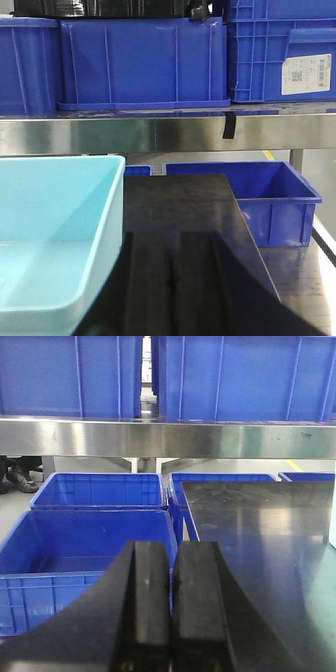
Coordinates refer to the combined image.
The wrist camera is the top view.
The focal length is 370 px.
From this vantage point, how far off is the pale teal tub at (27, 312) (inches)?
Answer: 7.7 in
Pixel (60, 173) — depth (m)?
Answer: 0.408 m
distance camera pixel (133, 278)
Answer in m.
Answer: 0.091 m
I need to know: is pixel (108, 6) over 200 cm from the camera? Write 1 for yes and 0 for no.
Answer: 0
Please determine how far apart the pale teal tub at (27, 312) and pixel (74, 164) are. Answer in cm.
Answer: 22.7 cm
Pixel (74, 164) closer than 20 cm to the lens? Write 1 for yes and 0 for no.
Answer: 0
